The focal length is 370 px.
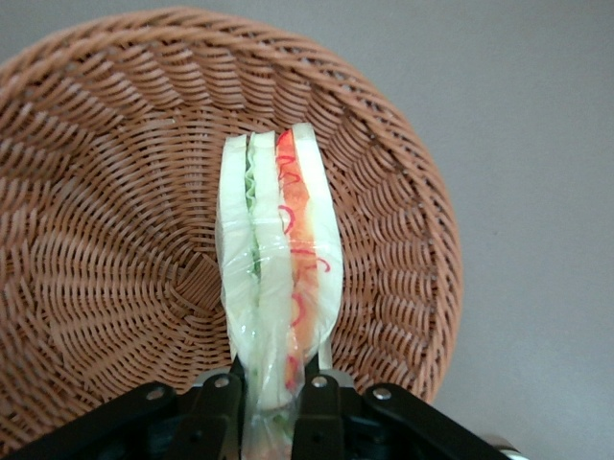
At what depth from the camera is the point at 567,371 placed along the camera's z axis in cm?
29.1

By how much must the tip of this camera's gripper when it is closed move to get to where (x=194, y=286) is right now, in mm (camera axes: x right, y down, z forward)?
(-62, -20, 75)

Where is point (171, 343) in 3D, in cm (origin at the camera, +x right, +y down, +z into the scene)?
(-9.0, 7.1, 24.2)

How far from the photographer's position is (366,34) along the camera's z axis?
0.240 metres

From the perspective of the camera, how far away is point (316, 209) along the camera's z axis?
0.156 m

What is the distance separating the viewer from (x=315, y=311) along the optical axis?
14.1 cm

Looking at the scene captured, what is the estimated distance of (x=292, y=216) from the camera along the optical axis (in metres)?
0.154

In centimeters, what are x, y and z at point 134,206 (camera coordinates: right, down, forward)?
(-10.8, -1.8, 22.9)

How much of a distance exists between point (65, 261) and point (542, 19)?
34.8 centimetres

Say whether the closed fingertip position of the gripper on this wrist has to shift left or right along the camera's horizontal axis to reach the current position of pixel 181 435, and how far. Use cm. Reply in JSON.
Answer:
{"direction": "left", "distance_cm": 1.8}

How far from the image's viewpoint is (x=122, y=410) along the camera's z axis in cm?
10.3

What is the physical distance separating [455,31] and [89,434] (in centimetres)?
28.4

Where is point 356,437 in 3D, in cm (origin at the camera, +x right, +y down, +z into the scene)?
(1.4, 5.9, 10.7)

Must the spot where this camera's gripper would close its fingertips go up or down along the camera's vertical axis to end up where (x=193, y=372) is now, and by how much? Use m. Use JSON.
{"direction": "down", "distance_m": 0.039}

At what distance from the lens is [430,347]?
211 millimetres

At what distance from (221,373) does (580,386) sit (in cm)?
30.8

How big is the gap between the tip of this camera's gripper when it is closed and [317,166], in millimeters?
85

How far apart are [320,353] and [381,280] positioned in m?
0.117

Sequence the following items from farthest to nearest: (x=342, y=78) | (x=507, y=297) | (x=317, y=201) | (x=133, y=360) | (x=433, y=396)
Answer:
(x=507, y=297) → (x=133, y=360) → (x=433, y=396) → (x=342, y=78) → (x=317, y=201)

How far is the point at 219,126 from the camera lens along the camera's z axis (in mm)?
227

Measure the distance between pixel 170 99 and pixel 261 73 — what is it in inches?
2.32

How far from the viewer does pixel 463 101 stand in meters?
0.252

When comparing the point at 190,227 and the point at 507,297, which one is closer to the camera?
the point at 190,227

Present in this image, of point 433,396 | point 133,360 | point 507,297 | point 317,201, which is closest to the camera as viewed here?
point 317,201

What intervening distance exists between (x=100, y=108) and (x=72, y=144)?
0.029m

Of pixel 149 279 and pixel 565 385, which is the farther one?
pixel 565 385

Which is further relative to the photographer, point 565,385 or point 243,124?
point 565,385
